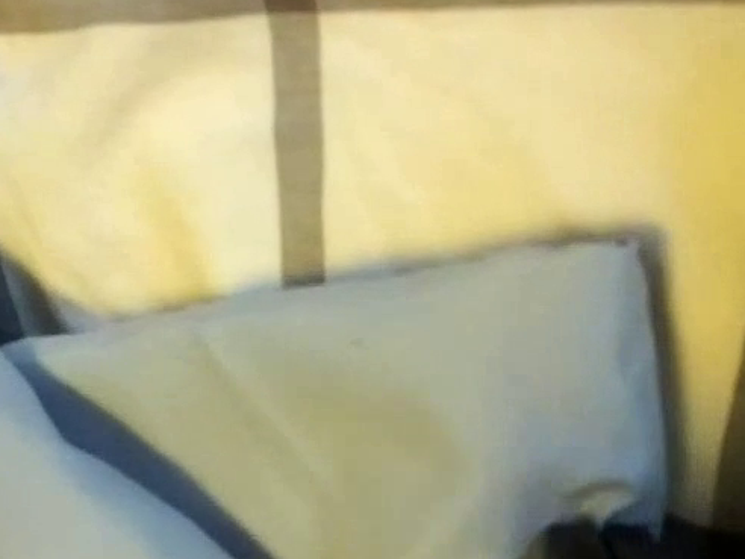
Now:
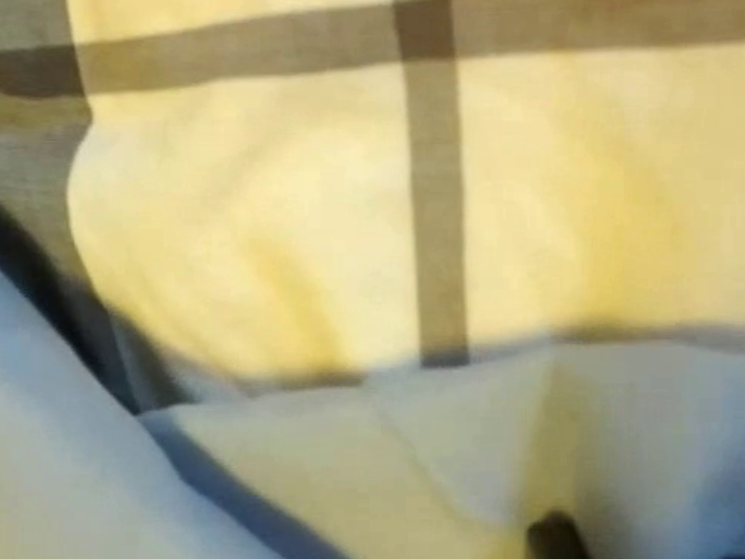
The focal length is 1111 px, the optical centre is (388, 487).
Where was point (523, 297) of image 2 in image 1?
[374, 242]
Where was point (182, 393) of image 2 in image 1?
[62, 326]
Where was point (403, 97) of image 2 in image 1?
[268, 47]
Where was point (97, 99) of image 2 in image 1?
out of view
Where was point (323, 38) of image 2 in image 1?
out of view
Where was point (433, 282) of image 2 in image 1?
[298, 229]
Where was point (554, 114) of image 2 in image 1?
[408, 69]
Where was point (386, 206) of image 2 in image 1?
[255, 153]
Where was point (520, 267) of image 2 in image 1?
[376, 217]
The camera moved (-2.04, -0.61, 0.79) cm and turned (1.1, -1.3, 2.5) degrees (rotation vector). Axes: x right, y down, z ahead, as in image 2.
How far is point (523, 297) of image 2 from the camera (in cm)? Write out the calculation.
Match in image 1: (374, 242)
Lens distortion: small
Without the rotation = (374, 242) rotated by (-1.1, 1.3, -2.5) degrees = (389, 265)
Shift in x = 389 − 523 = -134 px
Pixels from centre = 389 − 388 = 1 px
Depth = (focal length × move right − pixels from centre × move ahead) / shift = (1111 × (-2.04) − 1 × 0.79) / (-134) = (-2266.44 − 0.79) / (-134) = -2267.23 / (-134) = 16.9 cm
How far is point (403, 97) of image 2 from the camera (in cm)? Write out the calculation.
Match in image 1: (268, 47)
Lens distortion: small
Without the rotation = (268, 47) rotated by (-1.1, 1.3, -2.5) degrees = (276, 78)
Shift in x = 276 − 403 = -127 px
Pixels from centre = 276 − 388 = -112 px
Depth = (focal length × move right − pixels from centre × move ahead) / shift = (1111 × (-2.04) − (-112) × 0.79) / (-127) = (-2266.44 − (-88.48)) / (-127) = -2177.96 / (-127) = 17.1 cm
